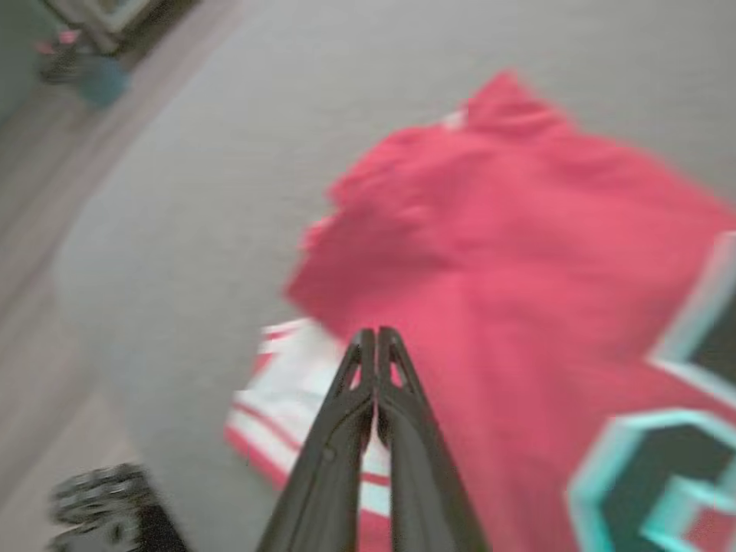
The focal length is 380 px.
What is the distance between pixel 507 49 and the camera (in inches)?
10.60

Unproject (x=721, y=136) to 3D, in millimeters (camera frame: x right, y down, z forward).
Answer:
(162, -64, 171)

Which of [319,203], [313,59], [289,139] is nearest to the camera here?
[319,203]

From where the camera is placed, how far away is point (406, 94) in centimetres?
28.1

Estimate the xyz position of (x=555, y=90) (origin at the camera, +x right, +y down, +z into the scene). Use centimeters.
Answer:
(11.0, -10.8, 22.6)

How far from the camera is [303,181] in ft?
0.901

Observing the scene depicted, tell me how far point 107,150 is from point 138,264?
1.679 meters

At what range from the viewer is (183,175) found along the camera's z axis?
1.174 feet

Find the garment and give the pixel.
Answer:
[517, 253]

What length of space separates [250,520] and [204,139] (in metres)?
0.344

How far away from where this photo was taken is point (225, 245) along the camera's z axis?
0.276 meters

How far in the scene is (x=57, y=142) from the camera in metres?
1.921

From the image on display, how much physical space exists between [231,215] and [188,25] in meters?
2.171

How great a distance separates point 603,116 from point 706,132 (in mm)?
46

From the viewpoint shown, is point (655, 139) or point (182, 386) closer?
point (655, 139)

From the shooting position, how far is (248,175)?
0.308m

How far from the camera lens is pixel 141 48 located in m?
2.050
